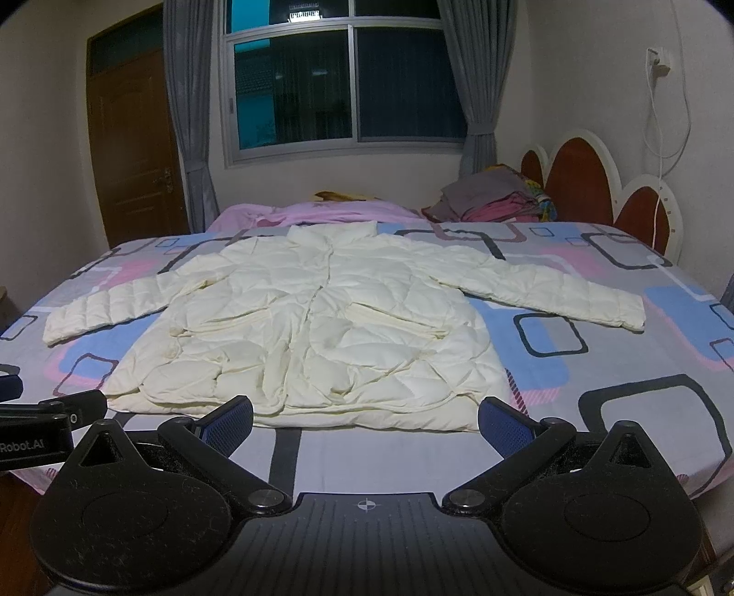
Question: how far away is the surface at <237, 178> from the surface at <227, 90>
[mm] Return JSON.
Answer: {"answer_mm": 618}

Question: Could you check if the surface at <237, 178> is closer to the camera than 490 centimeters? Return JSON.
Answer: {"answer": true}

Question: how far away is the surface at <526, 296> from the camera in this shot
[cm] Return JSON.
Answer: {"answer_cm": 53}

